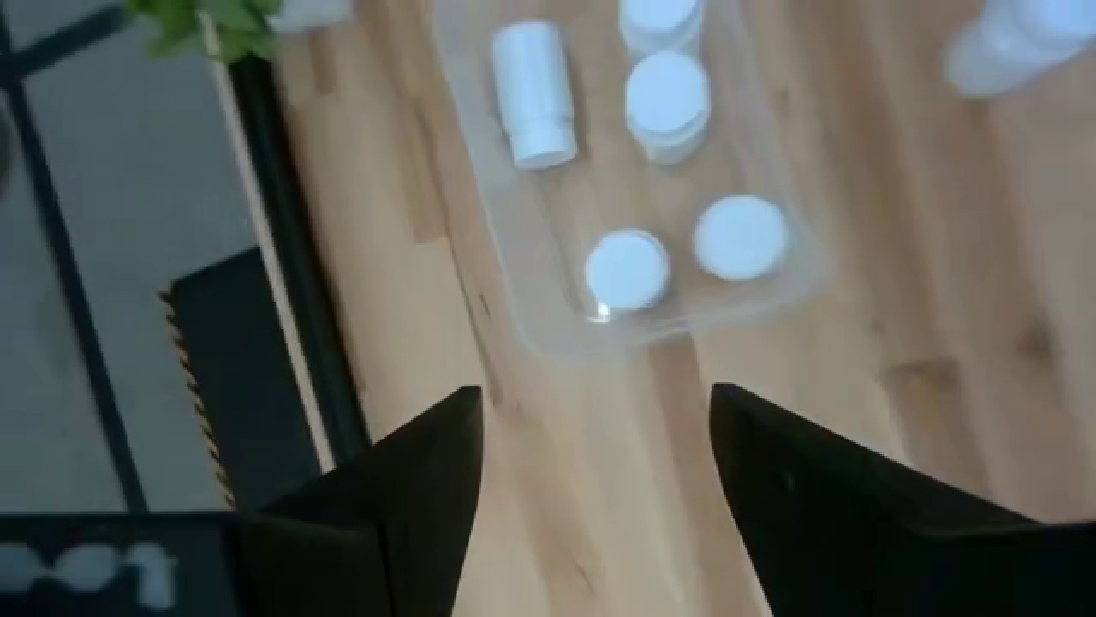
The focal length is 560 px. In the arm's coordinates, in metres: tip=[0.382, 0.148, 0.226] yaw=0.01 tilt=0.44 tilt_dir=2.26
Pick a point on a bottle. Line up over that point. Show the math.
Bottle: at (1024, 35)
Going straight down, the gripper lands at: (680, 343)
Gap right in the picture ≈ 0.140 m
Gap up in the picture ≈ 0.129 m
Picture right, in the arm's axes = (cos(yaw), sin(yaw)) = (cos(0.01), sin(0.01)) = (1.000, 0.010)
Picture up, in the arm's axes = (-sin(yaw), cos(yaw)) = (-0.010, 1.000)
Move = gap right · picture right + gap up · picture up = 0.140 · (1.000, 0.010) + 0.129 · (-0.010, 1.000) = (0.139, 0.130) m
Target = tip + move = (0.382, 0.148) + (0.139, 0.130) = (0.521, 0.278) m
Distance to move = √(0.139² + 0.130²) = 0.190 m
Lined up before moving (within 0.02 m)? 0.190 ≥ 0.02, so no
